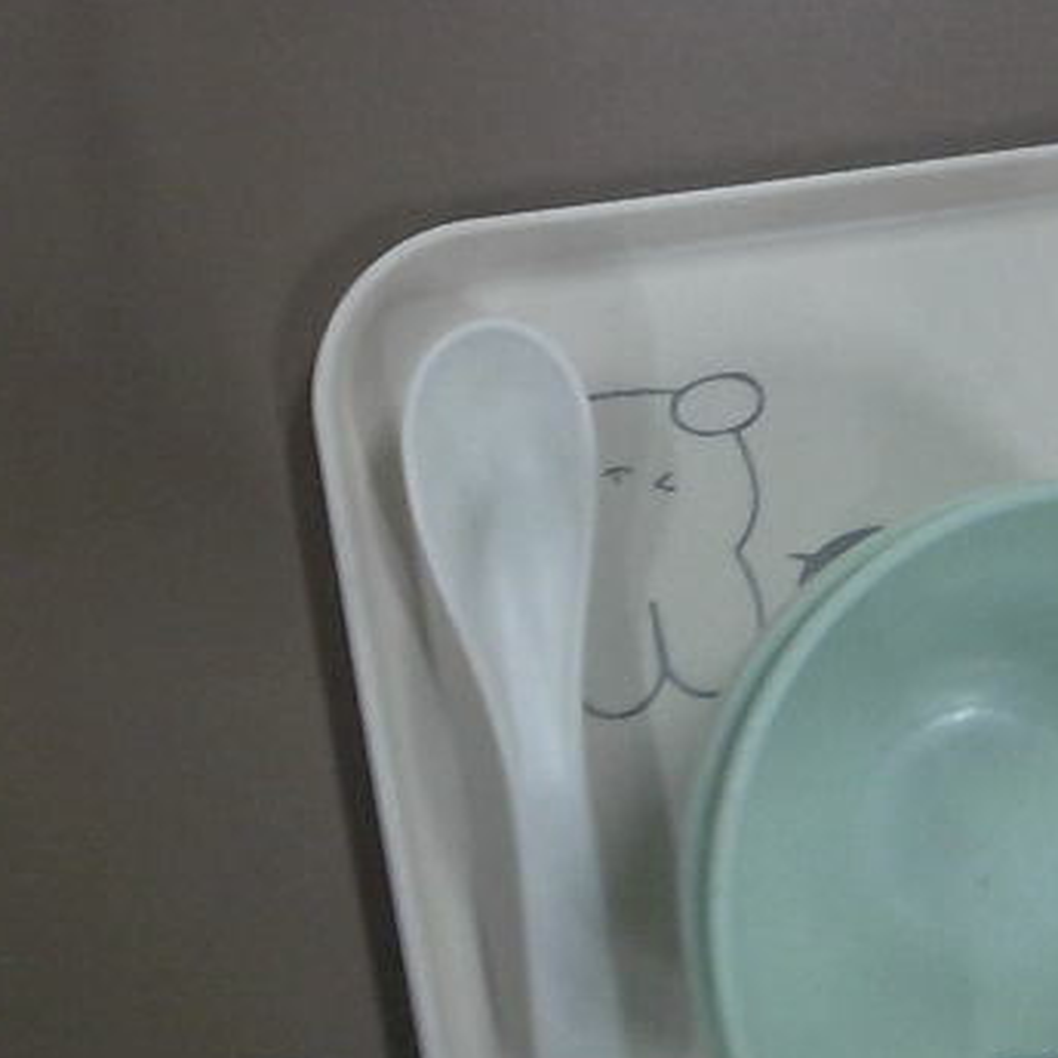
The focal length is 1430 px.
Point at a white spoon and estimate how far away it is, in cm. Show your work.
Pixel: (499, 447)
Endpoints: (492, 320), (526, 993)
Apparent size = √((526 - 492)² + (993 - 320)²) = 674 px
Actual size ≈ 12.4 cm
Distance = focal length × actual size / apparent size = 1430 × 12.4 / 674 = 26.3 cm
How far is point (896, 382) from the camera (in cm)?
29.2
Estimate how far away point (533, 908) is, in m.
0.251
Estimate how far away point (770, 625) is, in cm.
25.7
